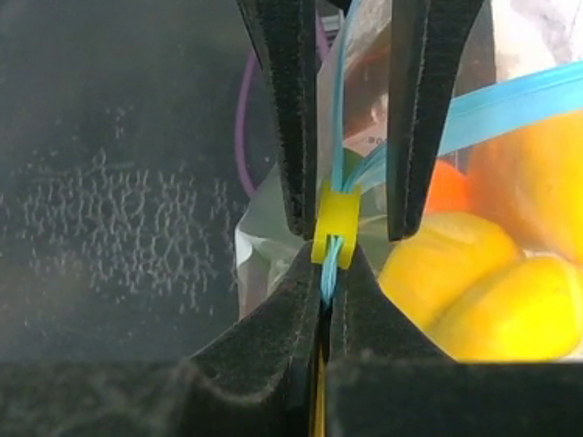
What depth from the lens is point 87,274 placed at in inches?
20.85

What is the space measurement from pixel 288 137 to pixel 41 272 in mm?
488

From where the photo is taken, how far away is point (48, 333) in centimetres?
53.3

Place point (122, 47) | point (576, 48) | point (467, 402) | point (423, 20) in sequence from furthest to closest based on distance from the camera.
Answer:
1. point (122, 47)
2. point (576, 48)
3. point (423, 20)
4. point (467, 402)

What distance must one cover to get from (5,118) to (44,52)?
73 mm

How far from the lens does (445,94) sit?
104 mm

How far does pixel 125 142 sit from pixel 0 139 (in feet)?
0.47

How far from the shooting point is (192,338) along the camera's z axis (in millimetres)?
480

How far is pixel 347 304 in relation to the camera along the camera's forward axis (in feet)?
0.33

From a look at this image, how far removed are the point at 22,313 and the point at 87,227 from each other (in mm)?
91

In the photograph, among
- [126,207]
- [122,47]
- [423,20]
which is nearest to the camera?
[423,20]

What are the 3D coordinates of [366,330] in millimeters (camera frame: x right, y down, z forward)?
(11, 16, 89)

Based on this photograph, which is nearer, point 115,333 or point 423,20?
point 423,20

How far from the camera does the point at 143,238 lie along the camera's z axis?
0.52 metres

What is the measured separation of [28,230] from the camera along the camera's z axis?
0.56 metres

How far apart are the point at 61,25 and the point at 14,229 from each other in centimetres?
19.9

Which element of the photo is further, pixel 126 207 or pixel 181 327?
pixel 126 207

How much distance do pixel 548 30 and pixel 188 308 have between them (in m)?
0.34

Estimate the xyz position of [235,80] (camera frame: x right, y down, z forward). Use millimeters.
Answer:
(-46, -116, 510)

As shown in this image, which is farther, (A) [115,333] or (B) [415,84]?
(A) [115,333]

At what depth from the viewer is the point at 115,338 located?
1.664 ft

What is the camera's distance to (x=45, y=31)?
0.61m

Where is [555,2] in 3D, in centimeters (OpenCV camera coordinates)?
(19.7, -16.1, 42.6)
